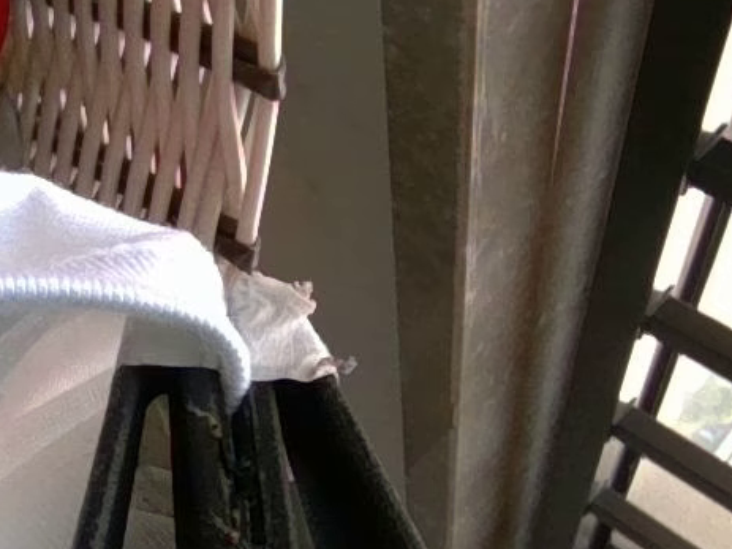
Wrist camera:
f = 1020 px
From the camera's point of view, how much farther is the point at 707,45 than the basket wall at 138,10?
roughly 0.24 metres
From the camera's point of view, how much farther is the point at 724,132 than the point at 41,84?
roughly 0.26 metres
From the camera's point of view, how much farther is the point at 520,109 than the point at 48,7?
roughly 0.24 metres
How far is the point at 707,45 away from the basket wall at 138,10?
roughly 0.30 metres
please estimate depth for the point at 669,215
roughly 0.53 metres
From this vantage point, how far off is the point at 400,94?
roughly 0.46 metres
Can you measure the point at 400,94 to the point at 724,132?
roughly 0.15 metres
